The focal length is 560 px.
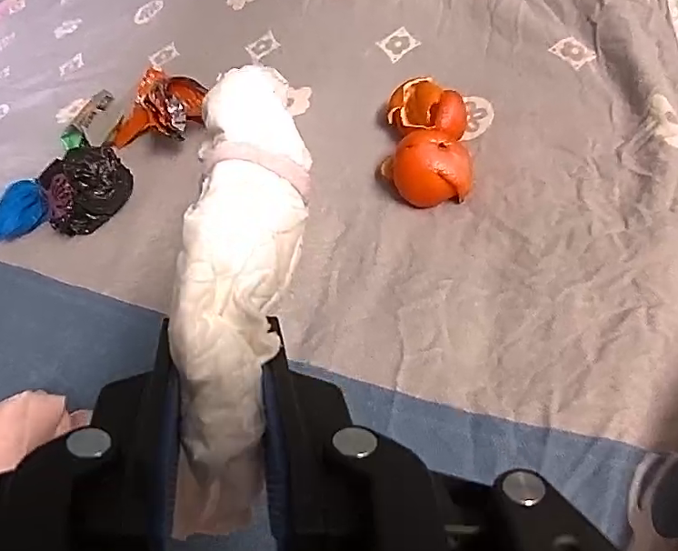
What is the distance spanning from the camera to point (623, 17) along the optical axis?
0.39m

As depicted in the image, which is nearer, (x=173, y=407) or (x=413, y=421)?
(x=173, y=407)

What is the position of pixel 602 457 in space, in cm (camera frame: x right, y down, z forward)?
(12.8, 8.9, 23.6)

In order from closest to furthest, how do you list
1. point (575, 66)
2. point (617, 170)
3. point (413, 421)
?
point (413, 421)
point (617, 170)
point (575, 66)

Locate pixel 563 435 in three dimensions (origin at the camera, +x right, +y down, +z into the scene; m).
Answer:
(0.110, 0.079, 0.248)

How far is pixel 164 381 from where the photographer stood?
95 millimetres

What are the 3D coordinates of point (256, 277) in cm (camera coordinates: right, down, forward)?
(-1.6, 0.0, 11.2)

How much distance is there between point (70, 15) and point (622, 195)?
80.3cm

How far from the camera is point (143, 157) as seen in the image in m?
0.48

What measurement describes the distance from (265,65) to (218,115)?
0.43 meters

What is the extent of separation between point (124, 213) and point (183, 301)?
0.36 meters

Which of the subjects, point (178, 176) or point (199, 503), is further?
point (178, 176)

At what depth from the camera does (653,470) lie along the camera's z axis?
22.6cm

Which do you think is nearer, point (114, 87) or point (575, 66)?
point (575, 66)

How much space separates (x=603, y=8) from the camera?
1.327 feet

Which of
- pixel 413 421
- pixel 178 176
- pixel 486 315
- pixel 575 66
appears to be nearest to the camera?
pixel 413 421

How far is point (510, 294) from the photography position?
0.31 meters

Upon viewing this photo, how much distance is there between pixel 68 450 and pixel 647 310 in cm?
28.7

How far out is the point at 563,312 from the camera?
0.29 metres

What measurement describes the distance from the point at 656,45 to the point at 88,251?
0.49 m

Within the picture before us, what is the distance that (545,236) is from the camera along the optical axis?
1.055ft

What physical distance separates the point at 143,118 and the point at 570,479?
1.493 feet

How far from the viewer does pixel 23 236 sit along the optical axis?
44.6cm
